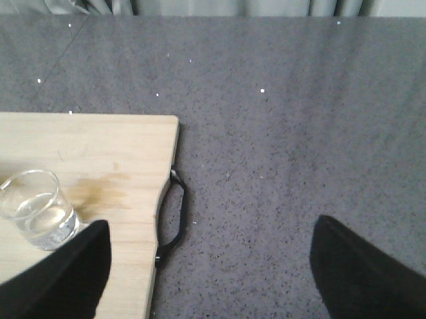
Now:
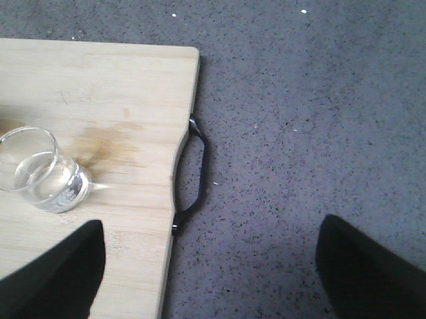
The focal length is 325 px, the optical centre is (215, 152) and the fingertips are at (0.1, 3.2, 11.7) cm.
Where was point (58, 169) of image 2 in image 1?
[53, 211]
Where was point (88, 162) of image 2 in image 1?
[79, 206]
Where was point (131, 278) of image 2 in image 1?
[117, 304]
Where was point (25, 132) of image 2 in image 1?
[31, 175]
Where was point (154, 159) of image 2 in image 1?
[139, 201]
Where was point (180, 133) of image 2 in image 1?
[163, 180]
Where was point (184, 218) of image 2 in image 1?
[166, 252]
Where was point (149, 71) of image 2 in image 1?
[136, 134]
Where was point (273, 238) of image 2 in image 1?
[247, 266]
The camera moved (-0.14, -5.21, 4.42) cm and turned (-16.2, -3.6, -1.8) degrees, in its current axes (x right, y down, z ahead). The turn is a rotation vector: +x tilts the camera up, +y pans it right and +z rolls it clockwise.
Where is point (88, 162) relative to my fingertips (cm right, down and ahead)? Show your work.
In image 1: (79, 206)
Lens distortion: small
Corrected for the turn = (79, 206) rotated by (16.2, 3.6, 1.8) degrees = (103, 109)
Parallax in y = 109 - 162 = -53 px
Pixels from centre = 109 - 152 = -43 px
Depth = (focal length · move down - pixels from centre · move ahead) / parallax = (325 · (-5.21) - (-43) · 4.42) / (-53) = (-1693.25 - (-190.06)) / (-53) = -1503.19 / (-53) = 28.4 cm
Right of the camera = (x - centre x) · depth / focal length = (88 - 215) · 28.4 / 325 = -11.1 cm
Down from the camera = (y - centre y) · depth / focal length = (162 - 152) · 28.4 / 325 = 0.9 cm
From the fingertips = (right, down, depth) - fingertips = (-11.1, 0.9, 28.4) - (0.1, 3.2, 11.7) = (-11.2, -2.3, 16.7) cm
Between the fingers? no
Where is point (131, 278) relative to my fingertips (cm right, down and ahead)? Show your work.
In image 1: (117, 304)
Lens distortion: small
Corrected for the turn = (117, 304) rotated by (16.2, 3.6, 1.8) degrees = (143, 199)
Parallax in y = 199 - 278 = -79 px
Pixels from centre = 199 - 152 = 47 px
Depth = (focal length · move down - pixels from centre · move ahead) / parallax = (325 · (-5.21) - 47 · 4.42) / (-79) = (-1693.25 - 207.74) / (-79) = -1900.99 / (-79) = 24.1 cm
Right of the camera = (x - centre x) · depth / focal length = (131 - 215) · 24.1 / 325 = -6.2 cm
Down from the camera = (y - centre y) · depth / focal length = (278 - 152) · 24.1 / 325 = 9.3 cm
From the fingertips = (right, down, depth) - fingertips = (-6.2, 9.3, 24.1) - (0.1, 3.2, 11.7) = (-6.3, 6.1, 12.4) cm
Between the fingers? no
